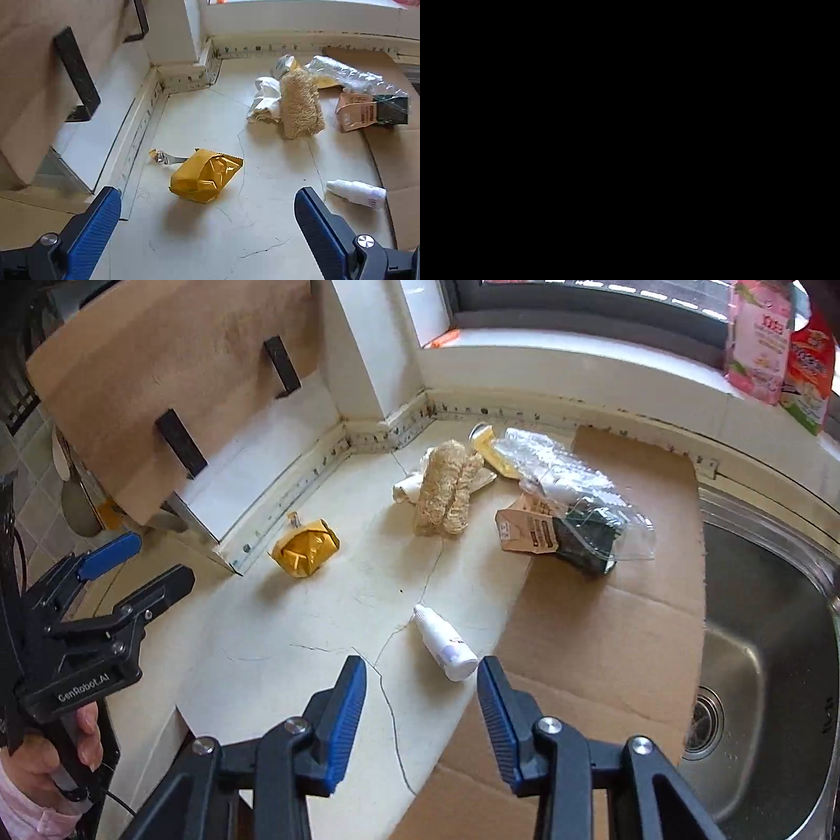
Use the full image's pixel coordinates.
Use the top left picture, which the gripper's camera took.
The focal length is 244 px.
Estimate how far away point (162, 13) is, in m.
0.36
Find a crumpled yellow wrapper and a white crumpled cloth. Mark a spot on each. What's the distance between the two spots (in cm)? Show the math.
Crumpled yellow wrapper: pixel (204, 176), depth ≈ 26.1 cm
White crumpled cloth: pixel (263, 98), depth ≈ 33.5 cm
Gap in the image plane ≈ 12.5 cm
Depth gap = 33.5 − 26.1 = 7.4 cm
Distance = √(gap in the image plane² + depth gap²) = √(12.5² + 7.4²) = 14.5 cm
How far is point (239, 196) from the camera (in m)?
0.27
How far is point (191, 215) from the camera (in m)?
0.26
